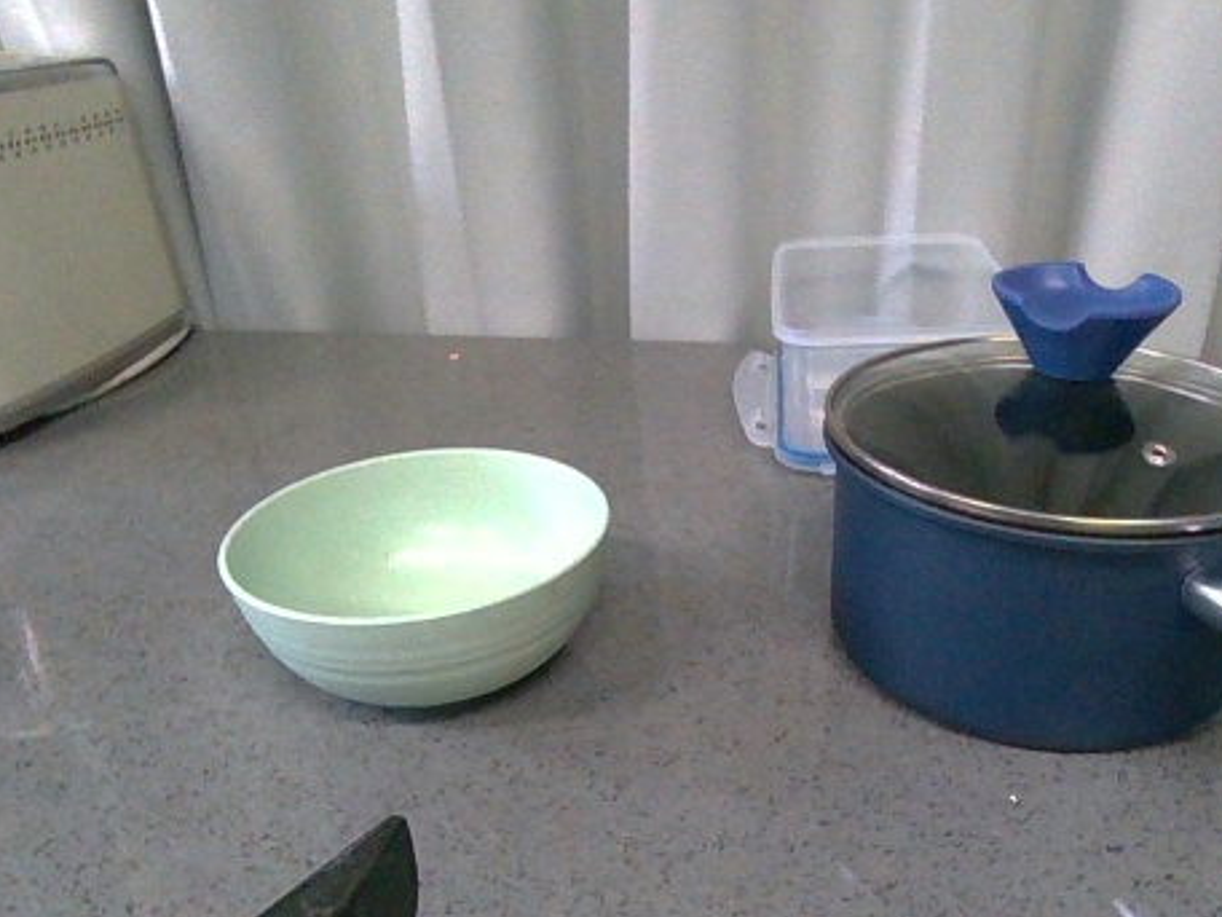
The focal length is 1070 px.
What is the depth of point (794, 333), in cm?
53.7
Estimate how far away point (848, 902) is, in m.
0.302
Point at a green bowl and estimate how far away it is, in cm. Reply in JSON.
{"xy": [416, 577], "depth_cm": 43.5}
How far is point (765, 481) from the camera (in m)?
0.552
